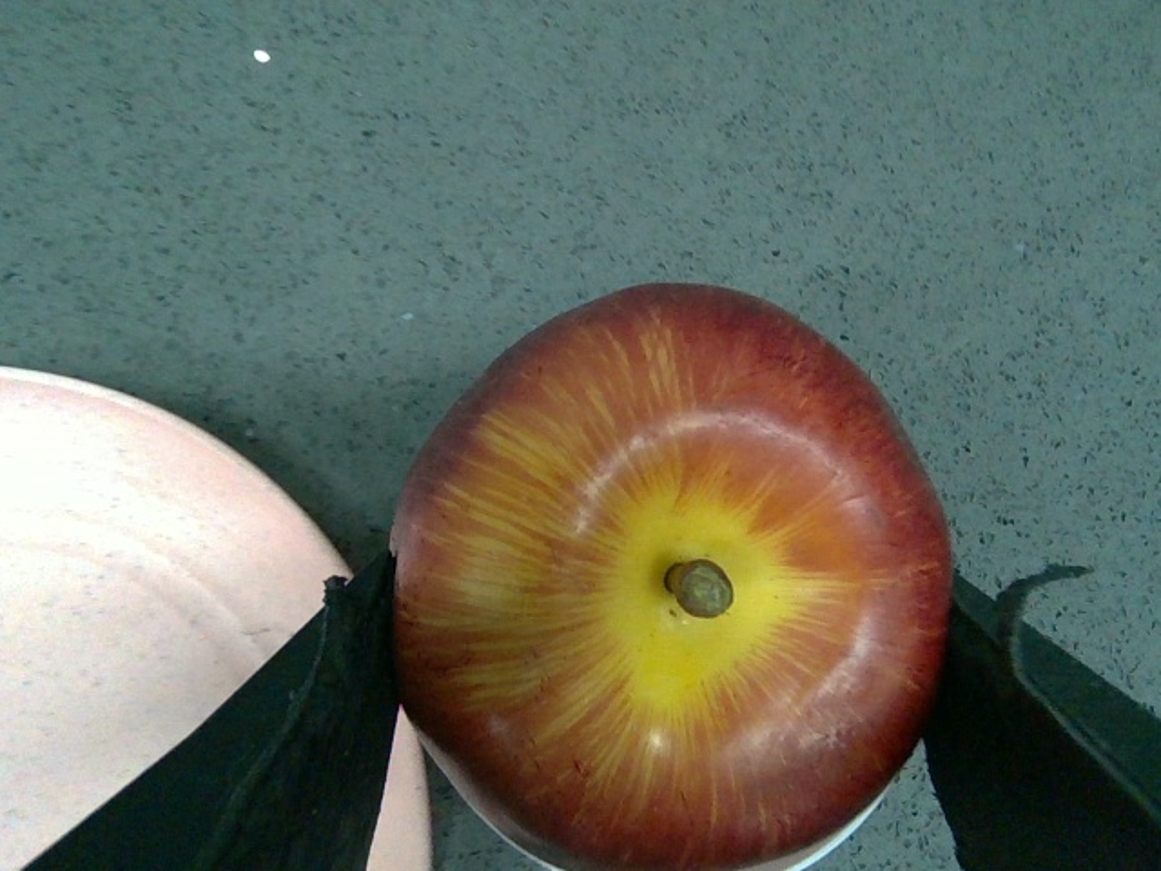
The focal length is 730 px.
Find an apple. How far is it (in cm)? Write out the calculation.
Location: (672, 545)
Edges: (398, 577), (949, 577)
Size in the image = 949 - 398 = 551 px
Real size ≈ 6.5 cm
Distance = focal length × real size / size in the image = 730 × 6.5 / 551 = 8.6 cm
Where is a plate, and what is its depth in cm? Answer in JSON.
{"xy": [135, 521], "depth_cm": 17.3}
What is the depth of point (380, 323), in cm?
21.5
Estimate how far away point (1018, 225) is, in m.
0.264
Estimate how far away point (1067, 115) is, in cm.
28.6
